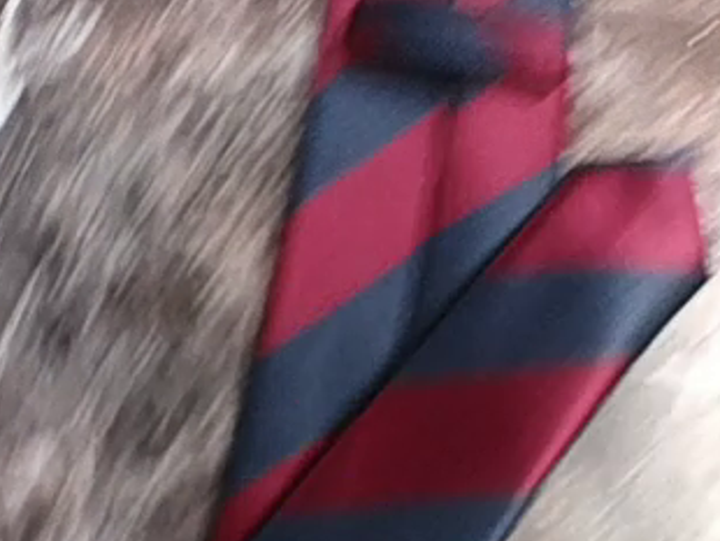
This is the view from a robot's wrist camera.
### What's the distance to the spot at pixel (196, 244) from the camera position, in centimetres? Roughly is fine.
16 cm.

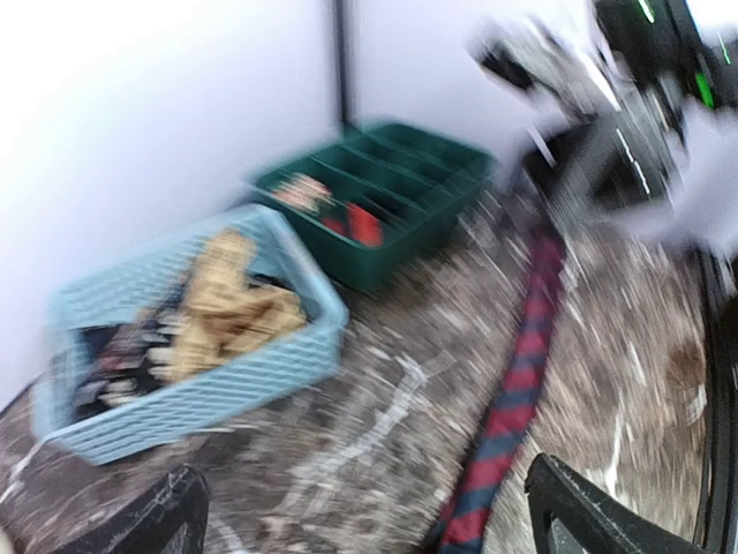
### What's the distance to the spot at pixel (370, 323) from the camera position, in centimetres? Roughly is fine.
44 cm.

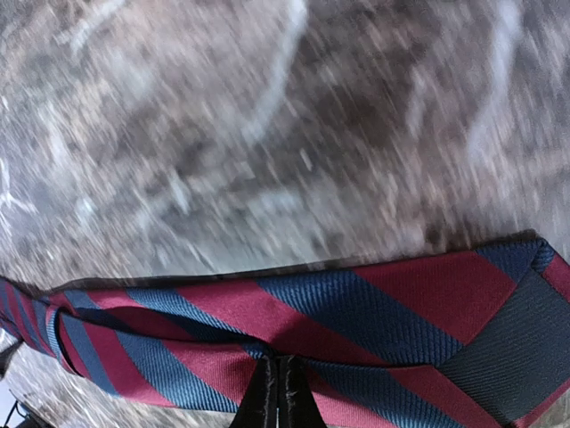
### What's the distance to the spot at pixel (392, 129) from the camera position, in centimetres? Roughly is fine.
7 cm.

